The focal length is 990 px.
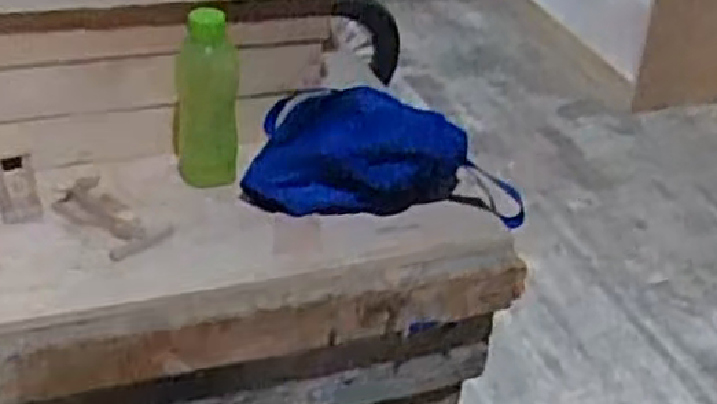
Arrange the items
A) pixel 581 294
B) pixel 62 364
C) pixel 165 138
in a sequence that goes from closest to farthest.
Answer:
pixel 62 364
pixel 165 138
pixel 581 294

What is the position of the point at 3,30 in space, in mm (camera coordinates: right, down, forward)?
(-398, -192, 1120)

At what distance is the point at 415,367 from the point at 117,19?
537mm

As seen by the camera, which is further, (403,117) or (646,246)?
(646,246)

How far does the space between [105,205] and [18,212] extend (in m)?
0.094

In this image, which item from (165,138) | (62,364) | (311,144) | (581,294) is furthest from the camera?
(581,294)

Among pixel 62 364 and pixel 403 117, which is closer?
pixel 62 364

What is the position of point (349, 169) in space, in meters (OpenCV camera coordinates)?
(-0.010, -0.037, 1.145)

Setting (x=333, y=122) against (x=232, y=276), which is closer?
(x=232, y=276)

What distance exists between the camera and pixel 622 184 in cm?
273.6

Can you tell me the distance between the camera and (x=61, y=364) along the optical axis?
961mm

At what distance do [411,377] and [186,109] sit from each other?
0.417 m

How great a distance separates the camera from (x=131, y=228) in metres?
1.086

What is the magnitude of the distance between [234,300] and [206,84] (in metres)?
0.290

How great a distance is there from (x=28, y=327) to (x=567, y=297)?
5.056 feet

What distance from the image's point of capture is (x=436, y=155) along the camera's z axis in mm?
1171

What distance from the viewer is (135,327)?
0.979 metres

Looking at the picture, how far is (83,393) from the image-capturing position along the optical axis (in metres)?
1.009

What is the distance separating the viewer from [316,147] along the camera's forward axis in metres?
1.140

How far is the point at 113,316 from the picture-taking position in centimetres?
98.3

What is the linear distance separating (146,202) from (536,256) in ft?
4.714

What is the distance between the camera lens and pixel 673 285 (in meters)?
2.319

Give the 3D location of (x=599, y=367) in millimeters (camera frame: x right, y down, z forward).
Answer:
(503, 345, 2077)
